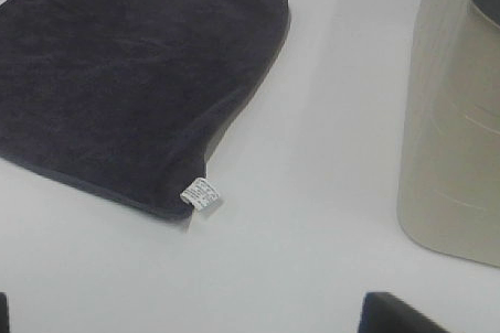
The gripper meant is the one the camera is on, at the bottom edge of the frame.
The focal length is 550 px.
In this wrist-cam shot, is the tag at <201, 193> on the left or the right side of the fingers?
right
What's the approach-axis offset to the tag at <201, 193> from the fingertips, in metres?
0.304m
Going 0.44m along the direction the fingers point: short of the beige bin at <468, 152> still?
nope
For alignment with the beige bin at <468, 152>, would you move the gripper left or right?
right
